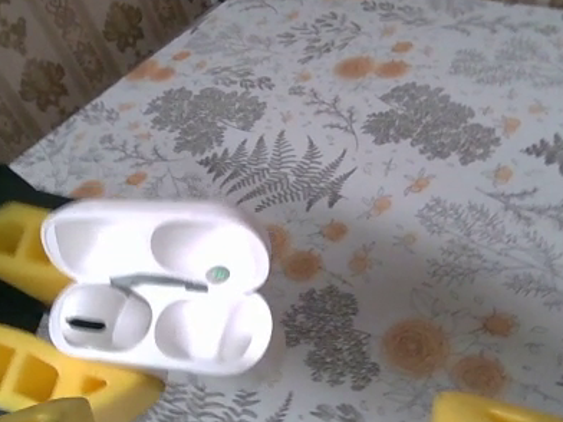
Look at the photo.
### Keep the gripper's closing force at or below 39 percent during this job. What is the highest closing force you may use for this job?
The highest closing force I may use is 39 percent.

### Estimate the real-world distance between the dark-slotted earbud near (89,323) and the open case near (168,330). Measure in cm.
about 2.0 cm

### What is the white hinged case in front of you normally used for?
Storing and charging wireless earbuds

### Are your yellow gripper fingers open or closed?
Your gripper is open.

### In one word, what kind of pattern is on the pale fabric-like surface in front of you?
Floral

